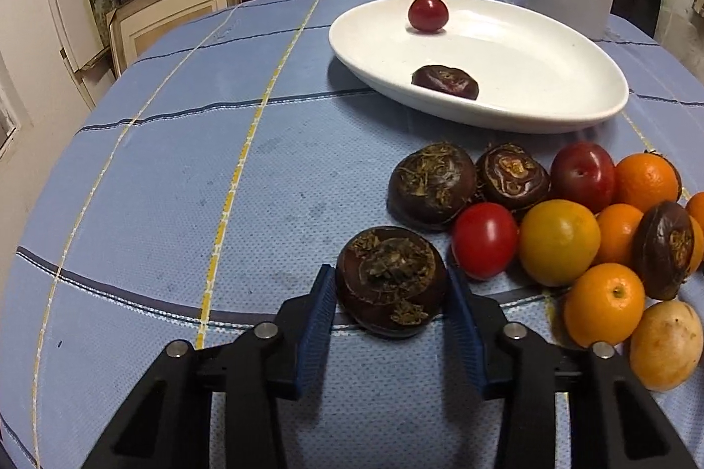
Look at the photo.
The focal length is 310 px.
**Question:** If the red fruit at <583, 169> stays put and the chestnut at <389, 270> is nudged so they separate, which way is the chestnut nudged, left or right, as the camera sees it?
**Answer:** Left

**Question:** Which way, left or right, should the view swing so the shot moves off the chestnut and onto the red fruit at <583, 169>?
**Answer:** Right

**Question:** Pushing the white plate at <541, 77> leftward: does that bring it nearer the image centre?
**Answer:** Yes

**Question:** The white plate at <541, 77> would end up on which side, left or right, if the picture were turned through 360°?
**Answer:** Right

